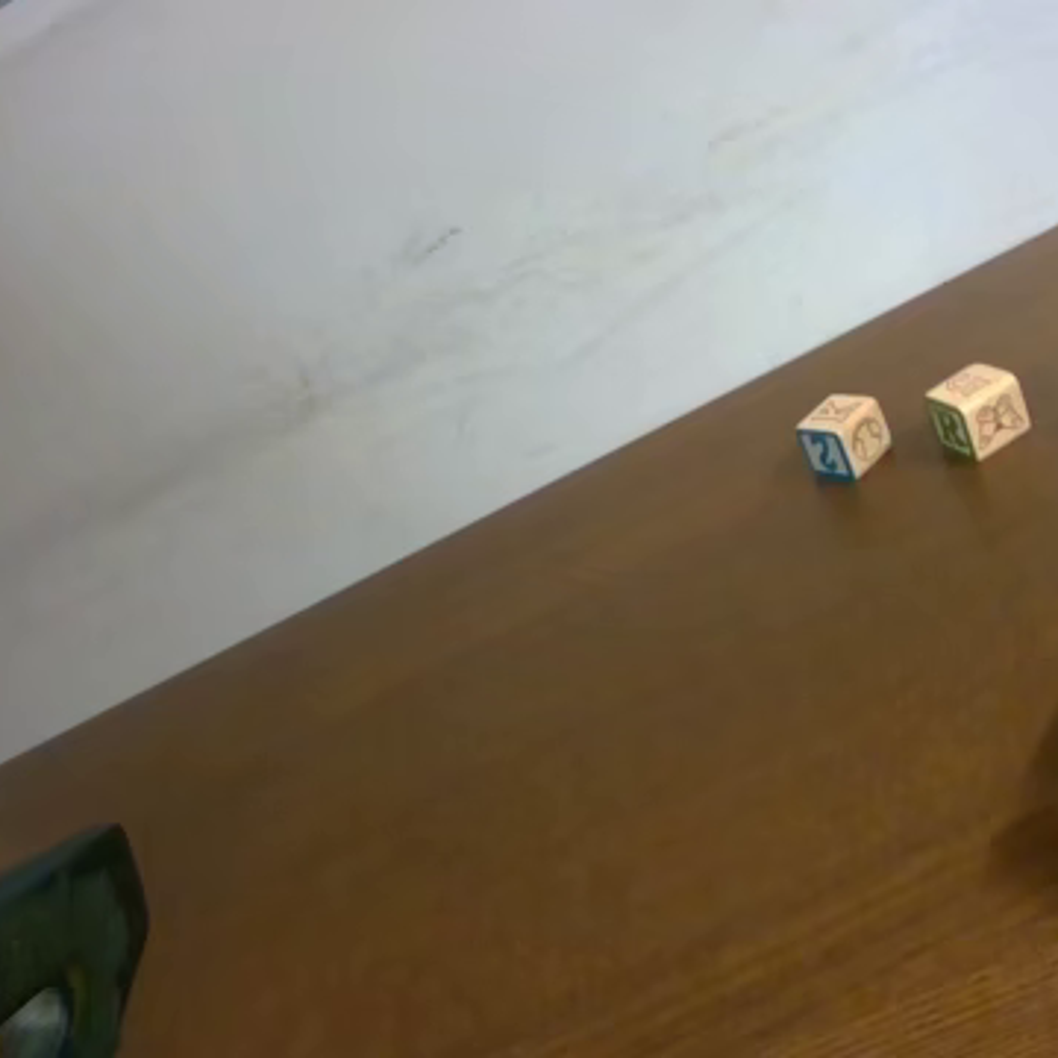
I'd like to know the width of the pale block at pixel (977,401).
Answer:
4.0 centimeters.
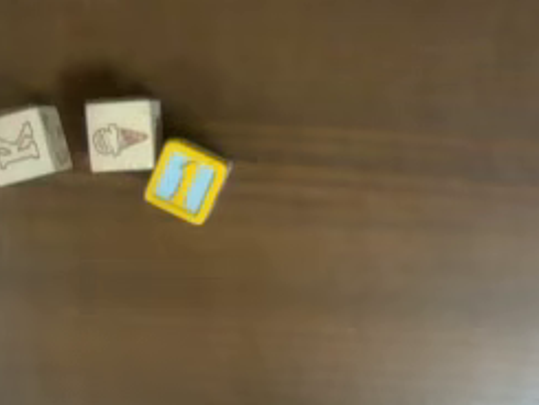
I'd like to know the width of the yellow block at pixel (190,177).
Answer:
3.0 centimeters.
